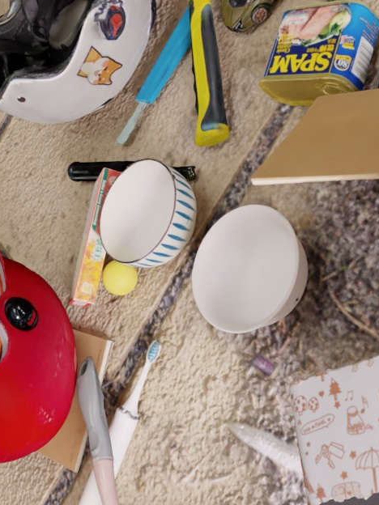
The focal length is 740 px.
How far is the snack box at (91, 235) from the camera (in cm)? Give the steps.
Endpoints: (110, 169), (81, 307)
Physical size ≈ 16.6 cm
Apparent size = sqrt((110 - 81)^2 + (307 - 169)^2) = 141 px
Distance from the camera = focal length * physical size / apparent size = 740 * 16.6 / 141 = 87.1 cm
